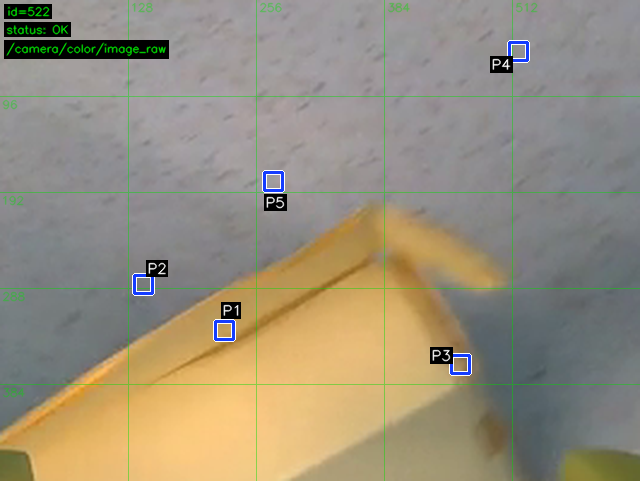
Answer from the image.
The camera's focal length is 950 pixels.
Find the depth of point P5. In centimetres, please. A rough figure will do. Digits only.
39

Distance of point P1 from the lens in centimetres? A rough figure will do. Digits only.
21

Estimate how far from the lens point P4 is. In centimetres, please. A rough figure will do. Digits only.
38

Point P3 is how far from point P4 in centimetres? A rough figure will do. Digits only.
21

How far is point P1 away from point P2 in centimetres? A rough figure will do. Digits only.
18

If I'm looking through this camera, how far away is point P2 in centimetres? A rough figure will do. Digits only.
39

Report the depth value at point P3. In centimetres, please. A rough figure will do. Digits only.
21

